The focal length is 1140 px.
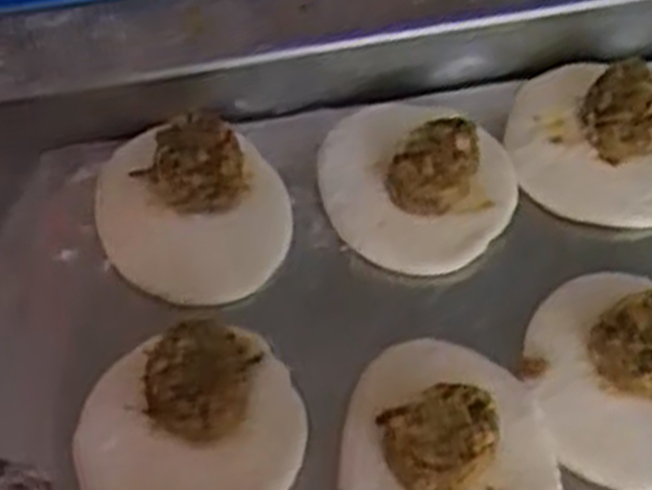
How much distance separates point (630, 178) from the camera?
0.512 meters

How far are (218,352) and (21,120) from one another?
15.6cm

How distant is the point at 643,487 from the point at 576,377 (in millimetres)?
49

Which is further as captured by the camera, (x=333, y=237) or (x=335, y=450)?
(x=333, y=237)

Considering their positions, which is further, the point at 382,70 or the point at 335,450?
the point at 382,70

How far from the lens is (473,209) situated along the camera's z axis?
0.496 meters

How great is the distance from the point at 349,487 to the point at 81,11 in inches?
10.34

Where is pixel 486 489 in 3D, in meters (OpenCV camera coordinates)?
(0.059, 0.090, 0.421)

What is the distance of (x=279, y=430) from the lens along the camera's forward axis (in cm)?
43.9

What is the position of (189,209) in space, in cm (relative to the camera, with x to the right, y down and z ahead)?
(-5.8, -1.6, 49.2)

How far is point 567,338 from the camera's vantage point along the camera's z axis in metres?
0.458

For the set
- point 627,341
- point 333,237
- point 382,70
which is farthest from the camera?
point 382,70

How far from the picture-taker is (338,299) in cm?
47.7

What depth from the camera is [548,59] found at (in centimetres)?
55.7

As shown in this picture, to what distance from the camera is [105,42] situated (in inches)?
20.87

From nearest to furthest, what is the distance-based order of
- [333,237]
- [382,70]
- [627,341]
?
[627,341]
[333,237]
[382,70]

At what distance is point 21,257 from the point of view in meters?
0.575

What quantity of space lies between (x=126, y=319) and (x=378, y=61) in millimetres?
167

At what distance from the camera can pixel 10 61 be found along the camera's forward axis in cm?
52.3

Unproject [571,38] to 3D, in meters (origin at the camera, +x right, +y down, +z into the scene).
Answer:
(0.121, -0.102, 0.548)

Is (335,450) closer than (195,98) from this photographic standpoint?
Yes

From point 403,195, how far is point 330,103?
8.9cm

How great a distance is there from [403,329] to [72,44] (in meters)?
0.203
